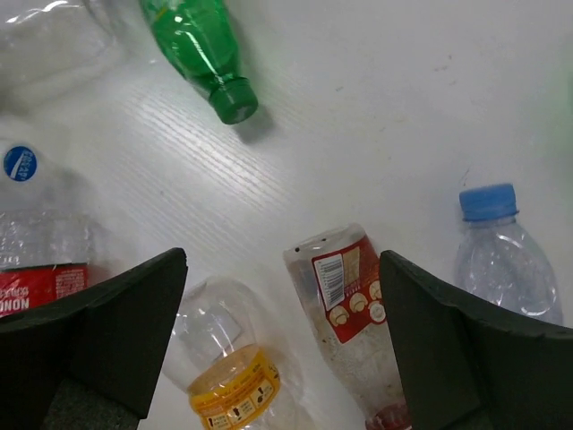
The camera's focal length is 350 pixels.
### If you listed the objects in the order a Hebrew reader scans a line, which comes first, the bottle at (504, 268) or the barcode?
a: the bottle
b: the barcode
a

### To put the bottle at (504, 268) on the opposite side of the barcode in the camera's view, should it be moved left or right?
a: left
b: right
a

